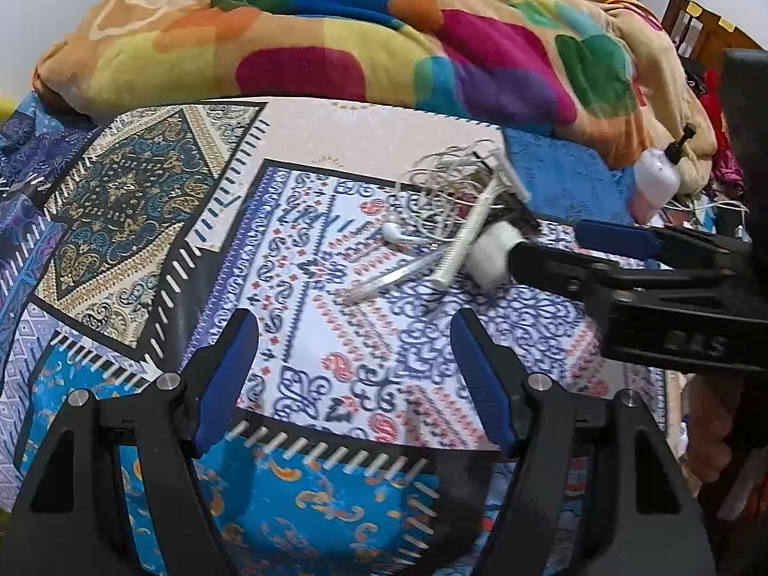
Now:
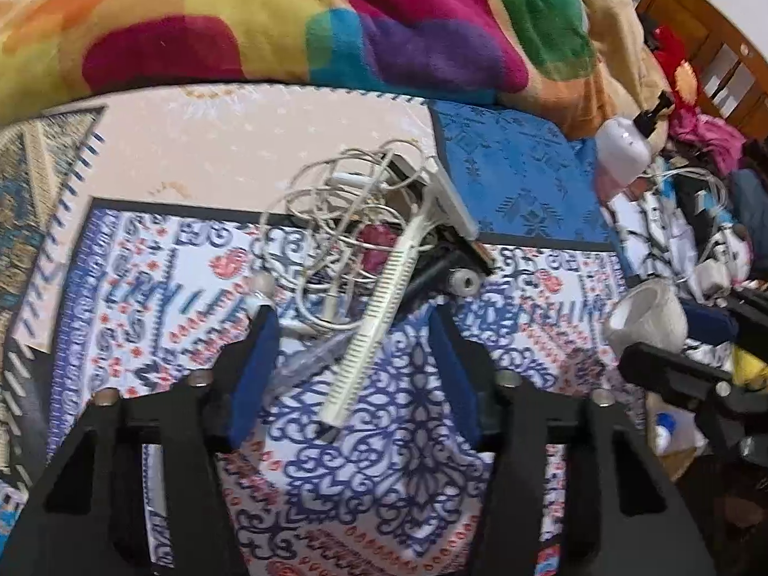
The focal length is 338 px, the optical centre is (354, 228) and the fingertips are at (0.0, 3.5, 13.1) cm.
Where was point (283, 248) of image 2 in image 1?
[407, 202]
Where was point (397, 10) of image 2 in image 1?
[478, 59]
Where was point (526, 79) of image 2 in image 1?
[575, 116]
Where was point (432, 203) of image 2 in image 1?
[501, 175]
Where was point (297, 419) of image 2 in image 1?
[411, 302]
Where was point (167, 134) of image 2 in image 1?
[321, 128]
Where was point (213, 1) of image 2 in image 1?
[345, 40]
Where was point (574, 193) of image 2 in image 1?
[604, 198]
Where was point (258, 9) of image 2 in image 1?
[379, 50]
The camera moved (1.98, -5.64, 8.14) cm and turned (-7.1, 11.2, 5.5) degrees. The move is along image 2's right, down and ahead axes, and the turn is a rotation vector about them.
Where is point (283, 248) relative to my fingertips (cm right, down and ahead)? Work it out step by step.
Match in image 1: (407, 202)
Lens distortion: small
With the camera's turn undone = (407, 202) rotated by (7.1, -11.2, -5.5) degrees = (336, 158)
Shift in y = 158 − 248 = -90 px
Pixels from centre = 158 − 228 = -70 px
Depth = (focal length × move down − pixels from centre × move ahead) ÷ shift = (338 × (-5.64) − (-70) × 8.14) ÷ (-90) = (-1906.32 − (-569.8)) ÷ (-90) = -1336.52 ÷ (-90) = 14.9 cm
Right of the camera = (x − centre x) × depth ÷ focal length = (283 − 354) × 14.9 ÷ 338 = -3.1 cm
Down from the camera = (y − centre y) × depth ÷ focal length = (248 − 228) × 14.9 ÷ 338 = 0.9 cm
Offset = (right, down, depth) − fingertips = (-3.1, 0.9, 14.9) − (0.0, 3.5, 13.1) = (-3.1, -2.6, 1.8) cm
Would closing now pinch that exact spot? no
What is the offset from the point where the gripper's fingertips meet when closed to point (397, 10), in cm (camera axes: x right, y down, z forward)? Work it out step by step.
Match in image 1: (478, 59)
Lens distortion: too large to triangulate
Depth by eye ≈ 23.5 cm
Right of the camera ≈ 3.5 cm
Down from the camera ≈ -18.0 cm
Offset = (right, down, depth) − fingertips = (3.5, -18.0, 23.5) − (0.0, 3.5, 13.1) = (3.5, -21.5, 10.4) cm
Would closing now pinch that exact spot? no
